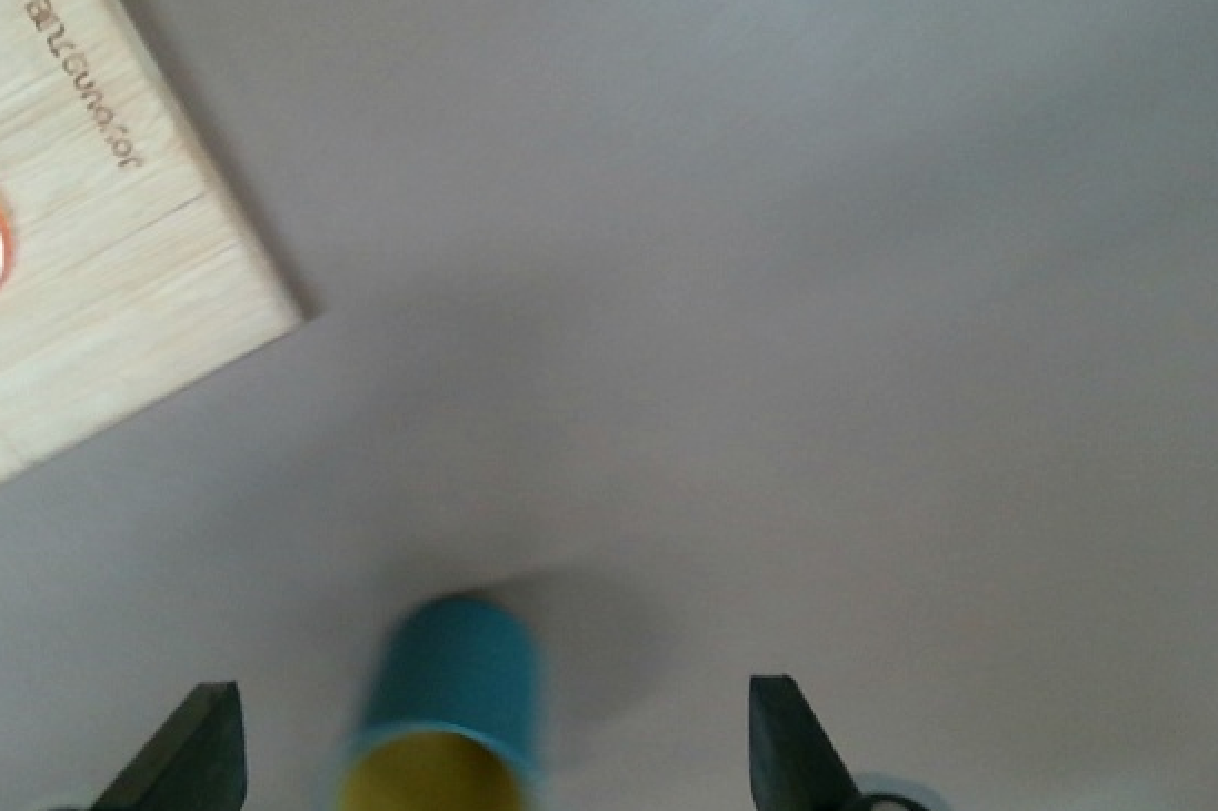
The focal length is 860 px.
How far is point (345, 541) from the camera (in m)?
0.393
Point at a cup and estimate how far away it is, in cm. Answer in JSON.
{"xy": [441, 769], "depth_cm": 37.6}
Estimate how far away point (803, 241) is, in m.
0.353
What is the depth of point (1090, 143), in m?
0.340
